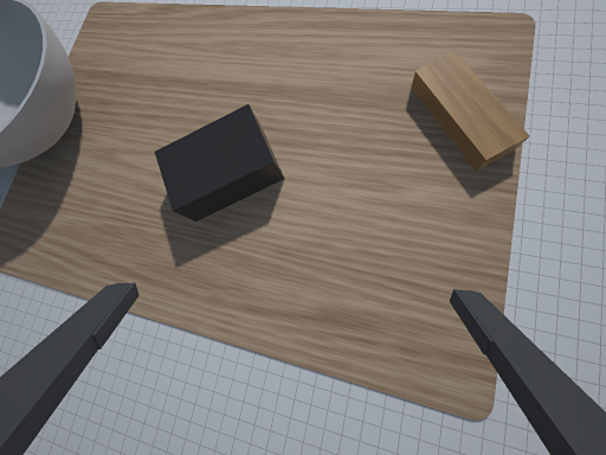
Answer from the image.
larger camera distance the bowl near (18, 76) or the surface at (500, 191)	the bowl near (18, 76)
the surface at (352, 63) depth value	215 mm
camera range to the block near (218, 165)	183 mm
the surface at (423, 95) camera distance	193 mm
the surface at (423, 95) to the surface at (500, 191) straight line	79 mm
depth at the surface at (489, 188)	178 mm
